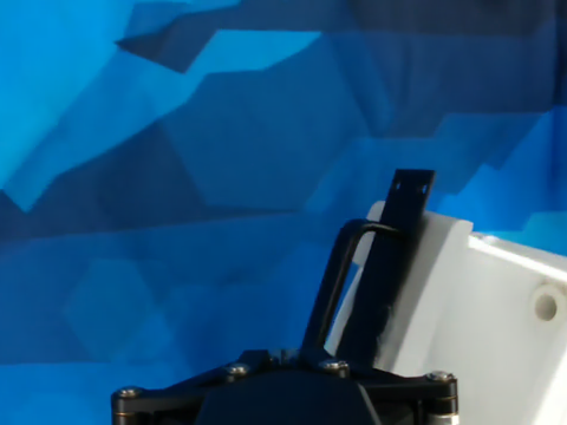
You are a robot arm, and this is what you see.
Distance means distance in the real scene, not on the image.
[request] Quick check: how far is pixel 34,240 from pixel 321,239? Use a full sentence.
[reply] Taking depth into account, pixel 34,240 and pixel 321,239 are 21.2 cm apart.
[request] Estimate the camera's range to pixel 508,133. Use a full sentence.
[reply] The estimated depth of pixel 508,133 from the camera is 47.2 cm.
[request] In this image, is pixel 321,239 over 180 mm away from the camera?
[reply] Yep
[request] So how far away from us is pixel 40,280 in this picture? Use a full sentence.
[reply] The distance from the camera to pixel 40,280 is 37.2 cm.
